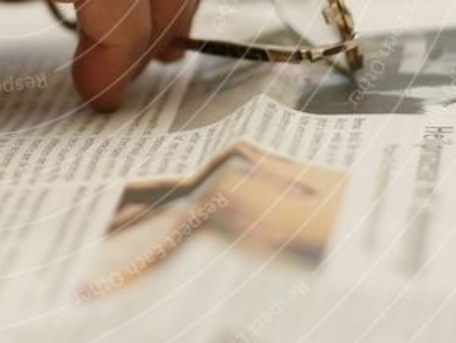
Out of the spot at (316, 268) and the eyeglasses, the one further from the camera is the eyeglasses.
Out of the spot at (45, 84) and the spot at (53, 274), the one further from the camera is the spot at (45, 84).
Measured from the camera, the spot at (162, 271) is 65.9 cm away.
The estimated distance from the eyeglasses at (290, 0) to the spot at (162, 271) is 21.6 cm.
